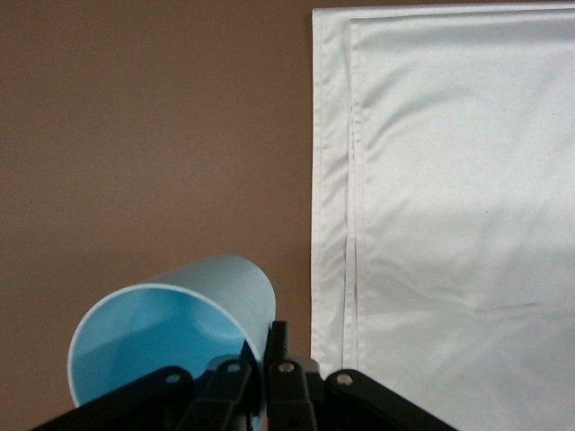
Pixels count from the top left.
the point at x=474, y=251–the point at x=432, y=324 distance (cm) = 10.5
the point at x=321, y=76 z distance from camera (cm) = 41.6
the point at x=140, y=271 range from camera (cm) = 43.9
straight-line distance the point at x=49, y=234 to the point at x=140, y=271 (cm) = 12.4
the point at x=432, y=324 z distance from camera (cm) = 43.8
the point at x=474, y=251 z distance from camera (cm) = 43.0
